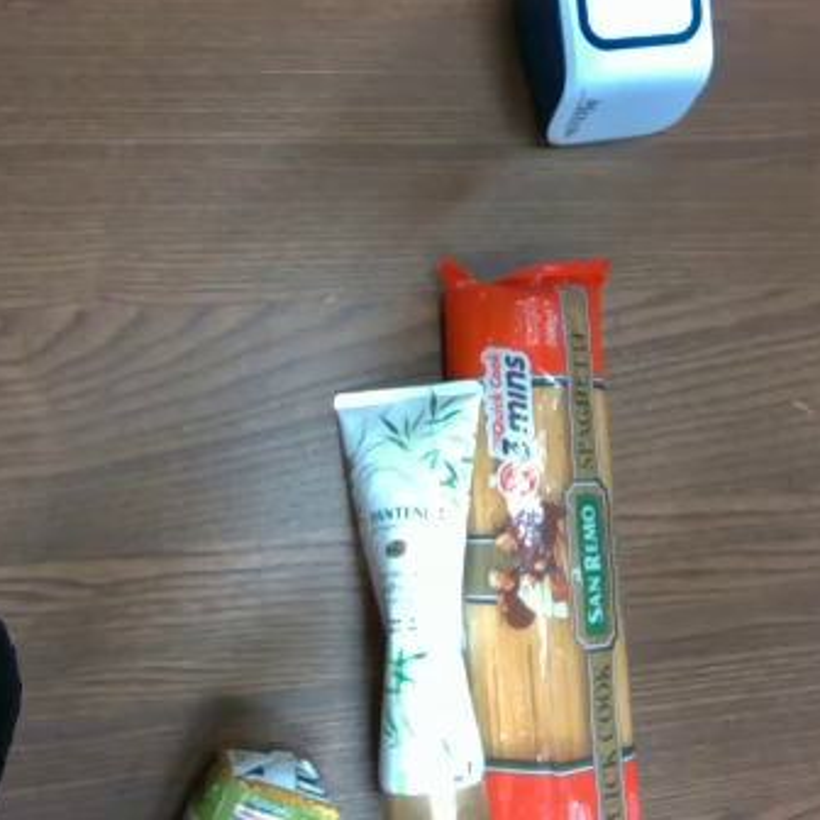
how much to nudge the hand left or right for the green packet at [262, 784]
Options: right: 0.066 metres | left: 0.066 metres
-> left: 0.066 metres
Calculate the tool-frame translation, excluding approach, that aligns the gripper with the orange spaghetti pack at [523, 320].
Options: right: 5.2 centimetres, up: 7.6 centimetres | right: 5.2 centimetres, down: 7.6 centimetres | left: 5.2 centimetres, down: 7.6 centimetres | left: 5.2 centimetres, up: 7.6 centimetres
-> right: 5.2 centimetres, down: 7.6 centimetres
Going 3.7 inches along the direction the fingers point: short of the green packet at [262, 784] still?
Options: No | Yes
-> Yes
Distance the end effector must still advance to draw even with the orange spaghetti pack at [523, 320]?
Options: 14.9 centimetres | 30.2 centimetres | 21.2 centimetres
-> 30.2 centimetres
